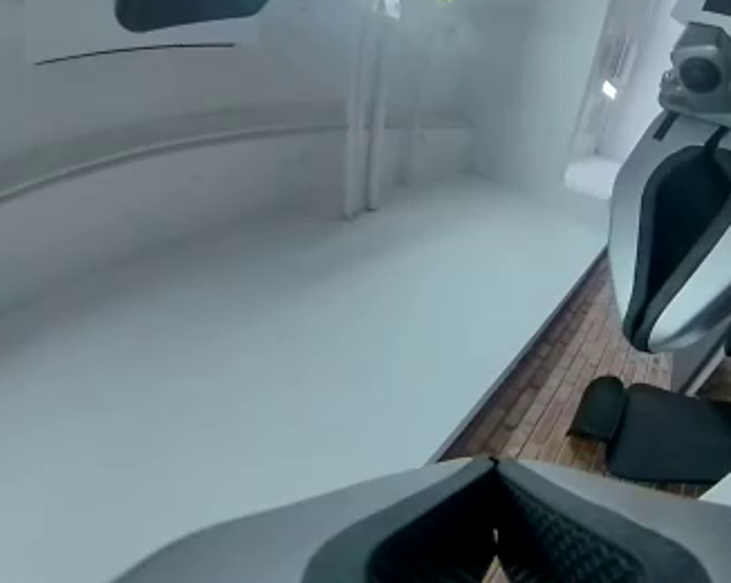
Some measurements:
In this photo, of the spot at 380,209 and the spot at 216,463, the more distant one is the spot at 380,209.
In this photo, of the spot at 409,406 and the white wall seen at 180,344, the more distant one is the white wall seen at 180,344.
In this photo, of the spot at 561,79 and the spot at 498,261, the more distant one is the spot at 561,79.
